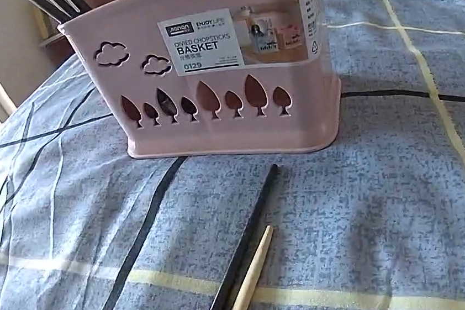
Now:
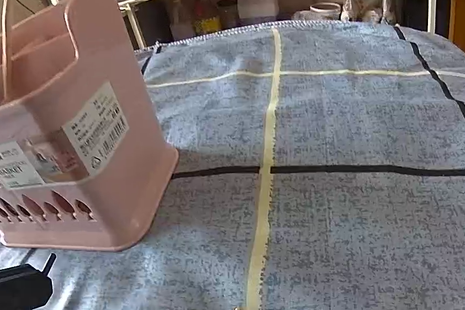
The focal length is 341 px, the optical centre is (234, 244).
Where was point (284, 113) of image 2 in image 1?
[429, 55]
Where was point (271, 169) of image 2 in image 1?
[439, 96]
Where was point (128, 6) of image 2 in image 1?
out of view
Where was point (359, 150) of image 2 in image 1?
out of view
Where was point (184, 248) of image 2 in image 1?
[392, 148]
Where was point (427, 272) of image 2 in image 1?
out of view
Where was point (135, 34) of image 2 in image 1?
hidden
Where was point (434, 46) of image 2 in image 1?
out of view
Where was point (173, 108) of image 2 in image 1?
hidden
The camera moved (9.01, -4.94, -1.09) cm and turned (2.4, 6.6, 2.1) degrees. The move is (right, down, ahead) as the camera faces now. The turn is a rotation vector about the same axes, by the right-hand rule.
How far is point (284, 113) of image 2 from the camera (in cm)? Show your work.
Match in image 1: (429, 55)
Lens distortion: too large to triangulate
Depth: about 25.2 cm
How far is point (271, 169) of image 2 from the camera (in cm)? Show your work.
Match in image 1: (439, 96)
Lens distortion: too large to triangulate
Depth: about 21.5 cm
